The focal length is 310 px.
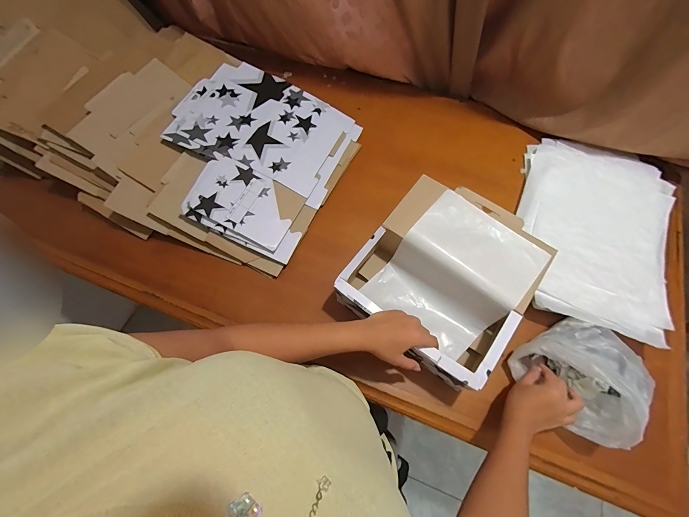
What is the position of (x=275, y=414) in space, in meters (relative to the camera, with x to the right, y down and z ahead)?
(-0.049, 0.112, 0.218)

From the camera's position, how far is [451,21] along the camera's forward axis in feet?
2.16

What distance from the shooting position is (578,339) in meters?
0.52

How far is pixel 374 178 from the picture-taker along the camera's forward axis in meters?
0.74

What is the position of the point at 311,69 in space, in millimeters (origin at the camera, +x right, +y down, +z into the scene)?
(-95, -544, 881)

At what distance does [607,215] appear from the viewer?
659 millimetres

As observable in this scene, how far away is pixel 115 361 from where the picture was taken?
206 millimetres

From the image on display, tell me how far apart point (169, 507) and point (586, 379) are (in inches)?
24.04

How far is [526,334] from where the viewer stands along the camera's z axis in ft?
1.98

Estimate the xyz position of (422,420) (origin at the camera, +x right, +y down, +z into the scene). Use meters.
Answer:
(0.136, 0.284, 0.536)

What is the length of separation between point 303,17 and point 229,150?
1.252ft

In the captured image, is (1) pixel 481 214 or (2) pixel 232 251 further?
(2) pixel 232 251

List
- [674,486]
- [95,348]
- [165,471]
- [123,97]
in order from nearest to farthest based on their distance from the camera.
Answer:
1. [165,471]
2. [95,348]
3. [674,486]
4. [123,97]

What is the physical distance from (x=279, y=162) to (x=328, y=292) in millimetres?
317

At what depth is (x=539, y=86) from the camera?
0.69m

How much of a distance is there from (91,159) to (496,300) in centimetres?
88.0

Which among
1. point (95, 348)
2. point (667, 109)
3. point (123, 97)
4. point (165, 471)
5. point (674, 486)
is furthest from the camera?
point (123, 97)

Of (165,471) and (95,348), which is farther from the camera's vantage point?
(95,348)

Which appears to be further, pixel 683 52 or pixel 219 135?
pixel 219 135

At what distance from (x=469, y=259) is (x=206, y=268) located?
0.53 m

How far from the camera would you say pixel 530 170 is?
0.71 metres

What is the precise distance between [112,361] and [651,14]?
2.832ft

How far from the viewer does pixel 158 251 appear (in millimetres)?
688
